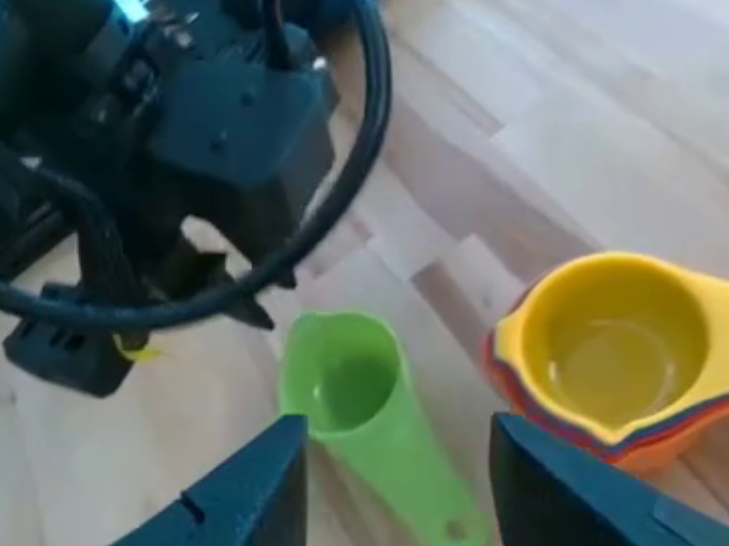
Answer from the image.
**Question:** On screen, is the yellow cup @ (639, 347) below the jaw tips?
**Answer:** no

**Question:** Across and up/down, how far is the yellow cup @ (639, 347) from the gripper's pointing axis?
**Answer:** right: 0.110 m; down: 0.046 m

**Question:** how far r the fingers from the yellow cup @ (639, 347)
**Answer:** 0.195 m

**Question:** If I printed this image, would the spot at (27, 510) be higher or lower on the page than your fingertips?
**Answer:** lower

